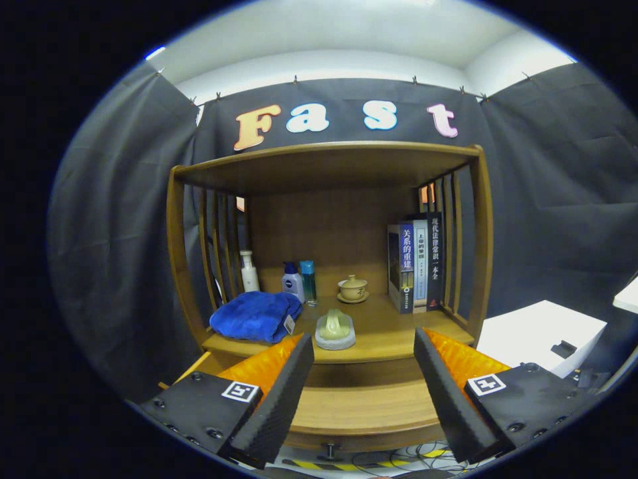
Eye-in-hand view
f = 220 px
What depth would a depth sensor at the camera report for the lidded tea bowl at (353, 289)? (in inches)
~23.0 inches
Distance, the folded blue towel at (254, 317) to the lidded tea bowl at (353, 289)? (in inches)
~11.3 inches
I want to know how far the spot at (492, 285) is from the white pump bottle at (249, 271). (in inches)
~51.8 inches
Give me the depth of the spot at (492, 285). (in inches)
~38.8 inches
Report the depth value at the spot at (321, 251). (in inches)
~27.4 inches
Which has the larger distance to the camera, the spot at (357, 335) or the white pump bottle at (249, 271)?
The white pump bottle at (249, 271)
